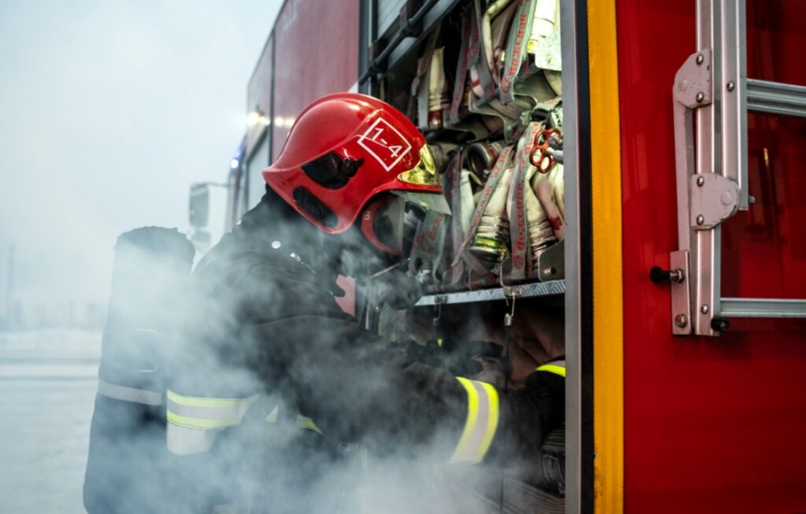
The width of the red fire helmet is 0.2 meters.
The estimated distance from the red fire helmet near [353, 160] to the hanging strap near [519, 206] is 0.3 meters.
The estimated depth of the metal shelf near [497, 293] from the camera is 1.4 meters.
